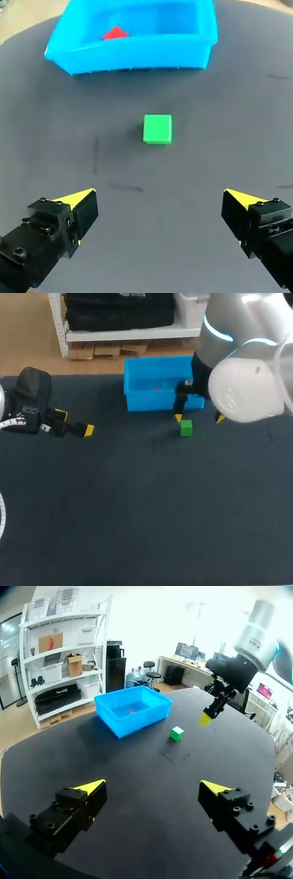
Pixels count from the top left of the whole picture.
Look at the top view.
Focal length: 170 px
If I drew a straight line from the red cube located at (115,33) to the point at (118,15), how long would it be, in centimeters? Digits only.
8.6
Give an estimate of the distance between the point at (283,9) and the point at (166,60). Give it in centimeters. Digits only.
181.5
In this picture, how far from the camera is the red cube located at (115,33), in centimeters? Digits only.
21.4
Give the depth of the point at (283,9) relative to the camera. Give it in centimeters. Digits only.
84.0
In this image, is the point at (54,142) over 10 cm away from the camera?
yes
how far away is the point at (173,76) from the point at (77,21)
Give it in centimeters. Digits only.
20.5
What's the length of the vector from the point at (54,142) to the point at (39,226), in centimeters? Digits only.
21.9
